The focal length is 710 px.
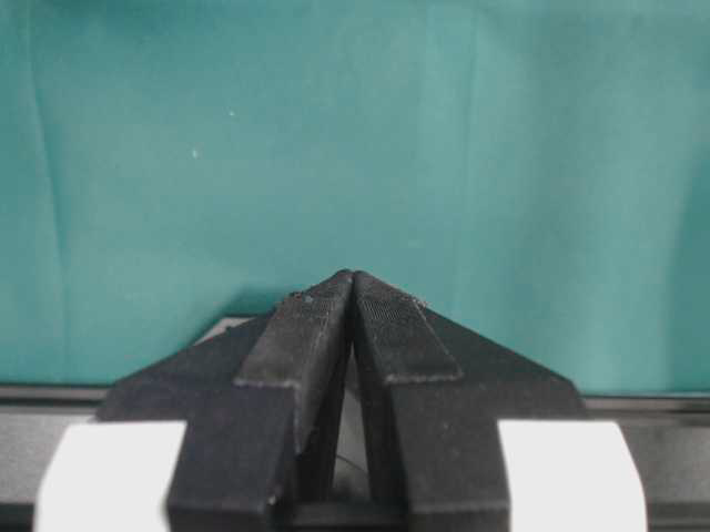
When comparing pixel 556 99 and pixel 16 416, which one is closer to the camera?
pixel 556 99

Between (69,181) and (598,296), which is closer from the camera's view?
(69,181)

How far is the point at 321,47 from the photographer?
1.266 ft

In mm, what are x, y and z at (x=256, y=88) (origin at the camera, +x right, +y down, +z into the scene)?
(-48, -97, 392)

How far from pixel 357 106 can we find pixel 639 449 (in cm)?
29.8

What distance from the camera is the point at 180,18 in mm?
379

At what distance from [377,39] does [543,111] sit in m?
0.103

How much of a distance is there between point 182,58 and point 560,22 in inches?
8.20

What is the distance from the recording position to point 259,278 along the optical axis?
1.401 feet

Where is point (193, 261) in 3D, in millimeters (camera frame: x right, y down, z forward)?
(-89, 0, 422)

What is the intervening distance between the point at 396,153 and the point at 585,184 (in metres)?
0.114

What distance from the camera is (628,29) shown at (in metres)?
0.388

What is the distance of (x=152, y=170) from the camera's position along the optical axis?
40.4 centimetres

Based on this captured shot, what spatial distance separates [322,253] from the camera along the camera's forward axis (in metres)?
0.423

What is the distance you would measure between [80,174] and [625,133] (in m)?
0.314

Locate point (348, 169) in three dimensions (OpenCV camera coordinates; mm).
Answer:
(4, -54, 408)

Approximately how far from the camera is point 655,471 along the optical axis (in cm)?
48.1

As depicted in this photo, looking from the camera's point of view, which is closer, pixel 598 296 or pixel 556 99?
pixel 556 99

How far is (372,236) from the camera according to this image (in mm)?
421

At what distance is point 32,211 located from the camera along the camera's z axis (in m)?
0.409
